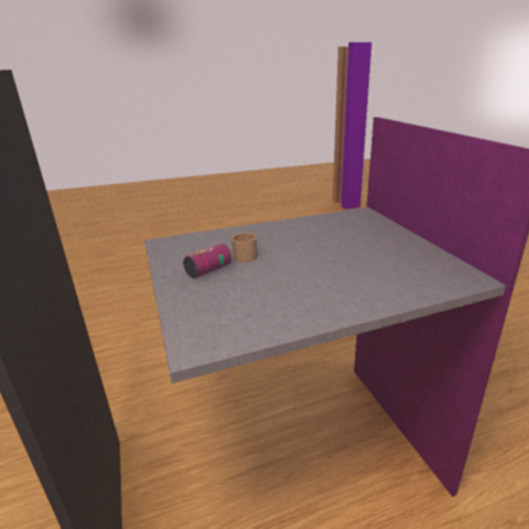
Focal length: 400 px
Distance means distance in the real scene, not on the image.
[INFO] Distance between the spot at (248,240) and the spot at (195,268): 21.7 centimetres
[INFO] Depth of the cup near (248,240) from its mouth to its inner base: 5.9 centimetres
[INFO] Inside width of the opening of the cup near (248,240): 6.6 centimetres
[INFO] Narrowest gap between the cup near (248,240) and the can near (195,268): 2.8 centimetres
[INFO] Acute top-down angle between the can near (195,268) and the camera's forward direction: 48 deg
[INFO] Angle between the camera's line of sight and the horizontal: 27 deg
